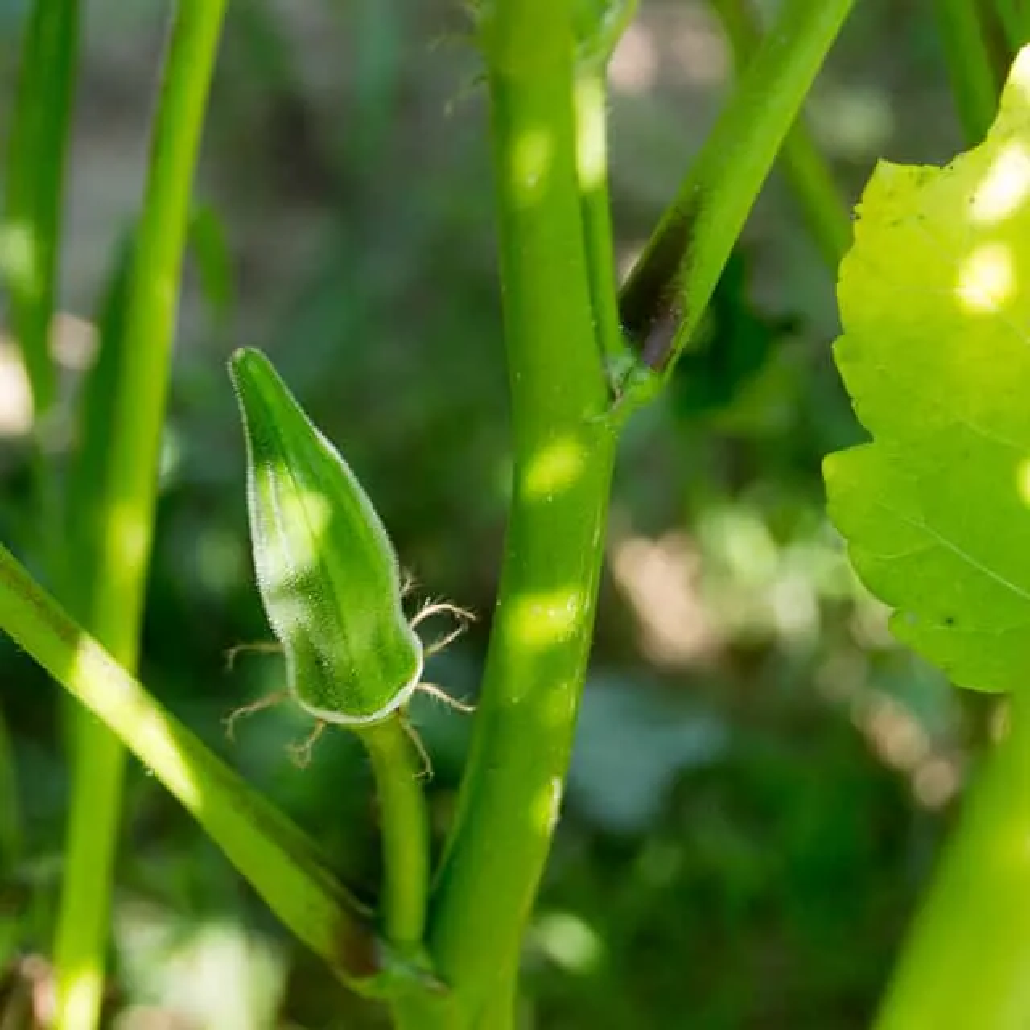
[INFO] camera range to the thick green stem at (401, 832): 35.2 cm
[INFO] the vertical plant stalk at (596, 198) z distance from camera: 34.7 cm
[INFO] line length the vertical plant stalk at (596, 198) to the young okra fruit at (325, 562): 6.3 cm
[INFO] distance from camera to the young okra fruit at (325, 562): 34.2 cm
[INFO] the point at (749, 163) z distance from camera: 35.1 cm
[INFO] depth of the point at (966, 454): 32.8 cm
